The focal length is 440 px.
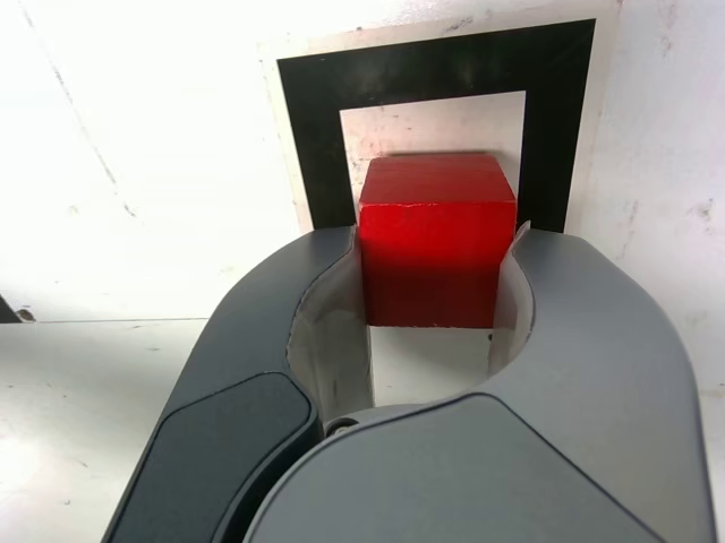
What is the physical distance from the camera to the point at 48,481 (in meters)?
0.341

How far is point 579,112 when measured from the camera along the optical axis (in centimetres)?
14.3

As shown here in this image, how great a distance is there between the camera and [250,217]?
0.179 m

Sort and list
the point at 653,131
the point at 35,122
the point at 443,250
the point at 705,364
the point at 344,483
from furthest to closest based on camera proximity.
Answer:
the point at 705,364 > the point at 35,122 > the point at 653,131 > the point at 443,250 > the point at 344,483

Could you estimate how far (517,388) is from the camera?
0.064 meters

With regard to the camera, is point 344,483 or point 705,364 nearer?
point 344,483

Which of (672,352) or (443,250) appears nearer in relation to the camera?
(672,352)

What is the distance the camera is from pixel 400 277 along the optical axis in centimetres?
11.7

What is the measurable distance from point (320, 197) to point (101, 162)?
87mm

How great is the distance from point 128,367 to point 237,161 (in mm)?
149

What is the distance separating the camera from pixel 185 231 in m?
0.187

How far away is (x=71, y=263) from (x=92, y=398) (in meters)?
0.108

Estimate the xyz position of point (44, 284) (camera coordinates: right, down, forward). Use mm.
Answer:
(-154, 6, 214)

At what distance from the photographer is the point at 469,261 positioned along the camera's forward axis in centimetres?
11.2

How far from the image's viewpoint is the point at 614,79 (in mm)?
136

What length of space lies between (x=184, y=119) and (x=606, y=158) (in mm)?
149

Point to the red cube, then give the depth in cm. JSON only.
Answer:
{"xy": [438, 243], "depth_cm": 11.1}

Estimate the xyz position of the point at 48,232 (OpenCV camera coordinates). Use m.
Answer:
(-0.138, -0.018, 0.195)
